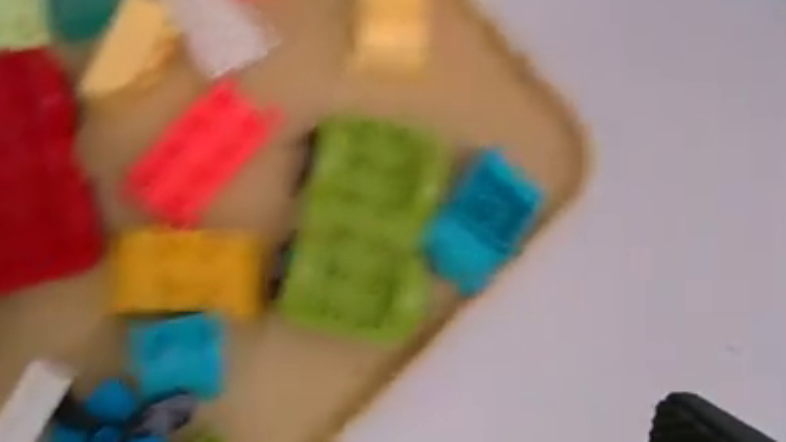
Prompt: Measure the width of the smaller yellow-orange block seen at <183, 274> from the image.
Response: Around 32 millimetres, I'd say.

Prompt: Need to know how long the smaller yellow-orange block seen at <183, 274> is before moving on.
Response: I'd say 61 millimetres.

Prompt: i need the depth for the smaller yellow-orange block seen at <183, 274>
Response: The smaller yellow-orange block seen at <183, 274> sits about 310 millimetres away.

